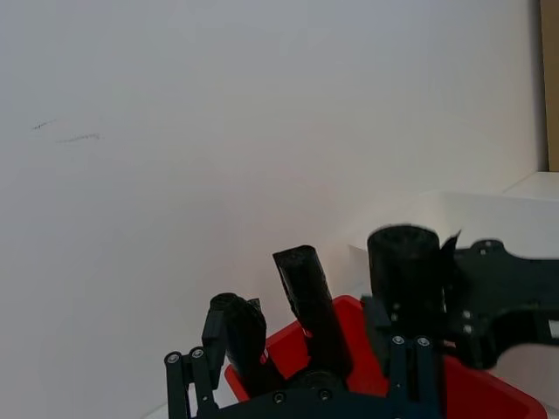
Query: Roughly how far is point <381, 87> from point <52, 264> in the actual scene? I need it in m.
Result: Roughly 0.515 metres in a straight line.
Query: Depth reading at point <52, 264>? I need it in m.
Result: About 0.373 metres.
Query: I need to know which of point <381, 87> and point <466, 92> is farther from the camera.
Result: Point <466, 92>.
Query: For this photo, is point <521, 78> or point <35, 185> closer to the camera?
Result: Point <35, 185>, I think.
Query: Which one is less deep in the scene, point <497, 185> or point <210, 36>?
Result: That would be point <210, 36>.
